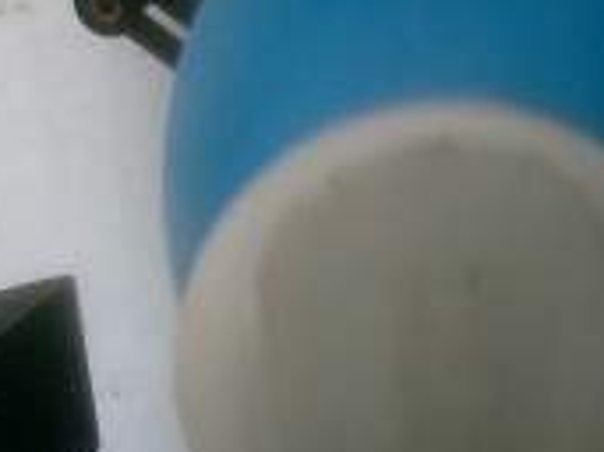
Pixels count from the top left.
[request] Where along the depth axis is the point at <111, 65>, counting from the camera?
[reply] ~26.2 cm
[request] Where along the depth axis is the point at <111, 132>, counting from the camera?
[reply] ~26.8 cm
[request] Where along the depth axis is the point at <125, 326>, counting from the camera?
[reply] ~28.4 cm
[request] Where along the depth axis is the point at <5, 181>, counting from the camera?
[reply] ~27.9 cm
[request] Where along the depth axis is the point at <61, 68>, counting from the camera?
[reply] ~26.6 cm
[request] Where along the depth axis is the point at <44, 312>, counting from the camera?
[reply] ~10.8 cm
